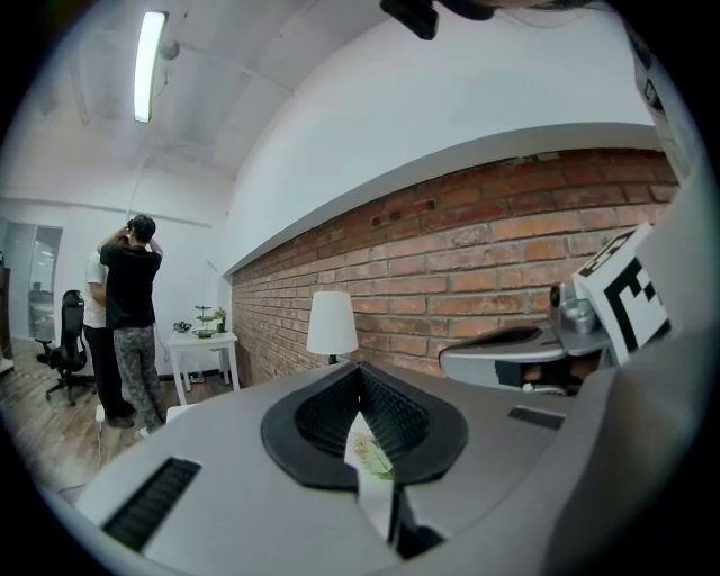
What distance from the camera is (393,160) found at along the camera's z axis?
37.5 cm

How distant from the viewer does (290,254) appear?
3.113ft

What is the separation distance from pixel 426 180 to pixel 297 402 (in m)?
0.60

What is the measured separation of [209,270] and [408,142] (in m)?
2.61

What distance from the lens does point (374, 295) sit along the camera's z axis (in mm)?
567

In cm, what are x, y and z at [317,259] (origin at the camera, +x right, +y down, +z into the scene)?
(-19.4, -11.8, 77.6)

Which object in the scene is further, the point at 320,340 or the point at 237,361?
the point at 237,361

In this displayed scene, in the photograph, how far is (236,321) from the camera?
69.62 inches

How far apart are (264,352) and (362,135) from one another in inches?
56.02

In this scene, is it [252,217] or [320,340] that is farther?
[252,217]

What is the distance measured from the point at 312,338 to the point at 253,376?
4.626ft

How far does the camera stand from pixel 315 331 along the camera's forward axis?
45.8cm

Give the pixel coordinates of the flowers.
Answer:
(370, 457)

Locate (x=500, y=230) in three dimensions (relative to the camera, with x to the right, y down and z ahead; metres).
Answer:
(0.346, -0.134, 0.337)

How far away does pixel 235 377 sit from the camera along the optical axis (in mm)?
1212

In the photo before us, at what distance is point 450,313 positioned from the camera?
0.41m

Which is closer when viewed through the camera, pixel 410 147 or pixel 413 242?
pixel 410 147

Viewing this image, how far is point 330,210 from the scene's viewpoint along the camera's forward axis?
60.0 cm
